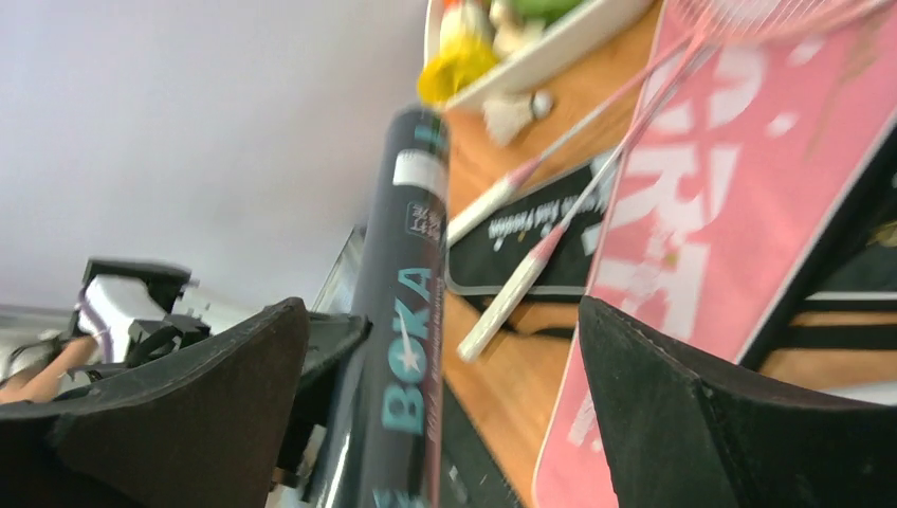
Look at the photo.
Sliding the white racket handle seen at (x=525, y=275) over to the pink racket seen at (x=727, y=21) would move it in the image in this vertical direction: up.
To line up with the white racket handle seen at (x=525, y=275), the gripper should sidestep right.
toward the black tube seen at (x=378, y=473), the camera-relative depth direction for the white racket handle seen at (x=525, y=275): closer
